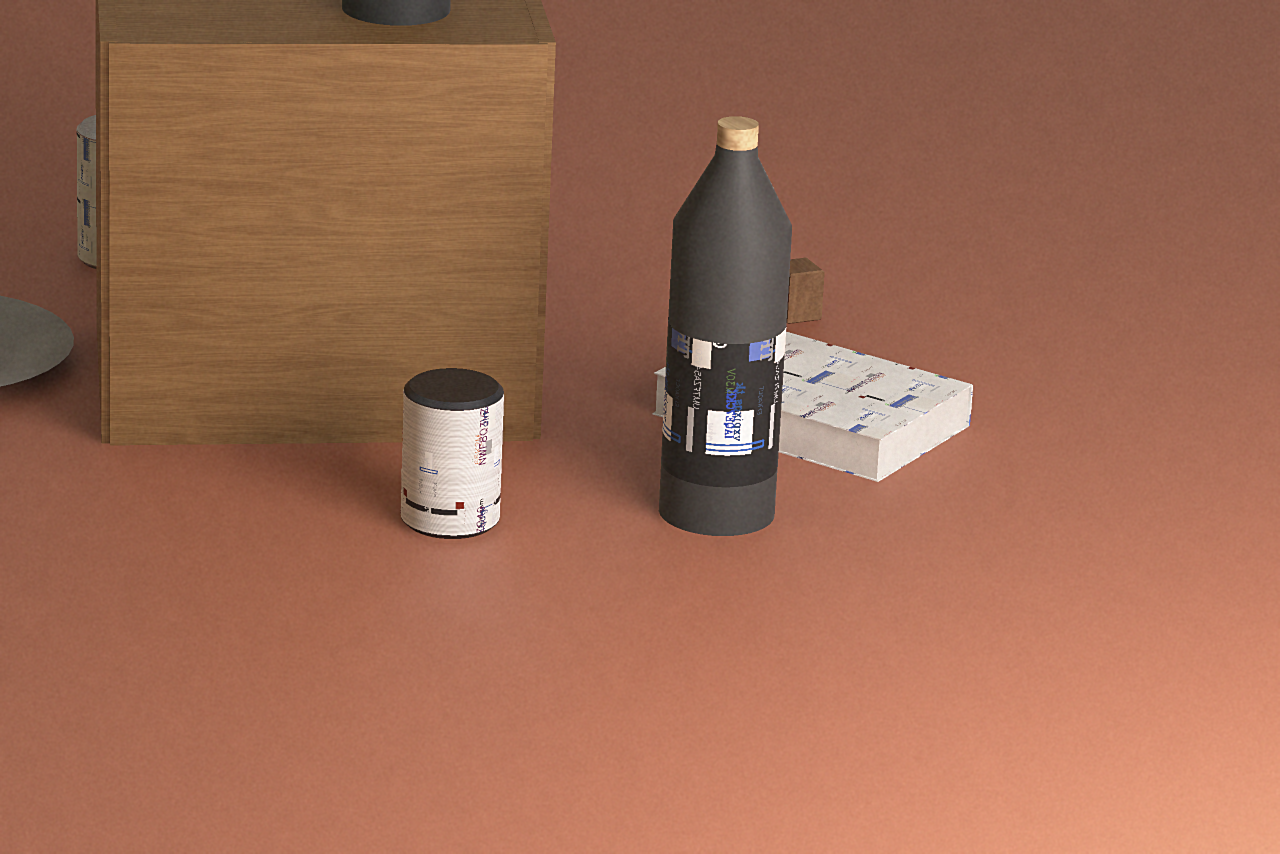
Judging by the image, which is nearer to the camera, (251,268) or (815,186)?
(251,268)

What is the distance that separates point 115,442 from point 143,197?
0.663 feet

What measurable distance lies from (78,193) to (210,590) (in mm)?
663

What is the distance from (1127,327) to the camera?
3752 millimetres

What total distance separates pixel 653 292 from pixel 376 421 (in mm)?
408

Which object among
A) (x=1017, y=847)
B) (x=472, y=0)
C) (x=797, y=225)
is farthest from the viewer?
(x=797, y=225)

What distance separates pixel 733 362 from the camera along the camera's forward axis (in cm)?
326.9

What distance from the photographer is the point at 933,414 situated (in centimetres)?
348.6

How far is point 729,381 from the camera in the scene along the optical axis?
327.5cm

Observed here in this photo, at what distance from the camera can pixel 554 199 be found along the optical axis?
397.8 centimetres

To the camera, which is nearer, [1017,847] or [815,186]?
[1017,847]

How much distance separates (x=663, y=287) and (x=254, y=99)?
565mm

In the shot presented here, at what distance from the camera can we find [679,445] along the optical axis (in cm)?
331.0

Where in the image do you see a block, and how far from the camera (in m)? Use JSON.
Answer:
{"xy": [804, 291], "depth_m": 3.718}

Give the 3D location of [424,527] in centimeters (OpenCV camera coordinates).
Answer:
(-16.0, 7.4, 329.5)

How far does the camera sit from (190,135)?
3.34 meters

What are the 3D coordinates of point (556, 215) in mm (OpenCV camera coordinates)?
(-74, -187, 3941)

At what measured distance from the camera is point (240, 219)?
3370 millimetres
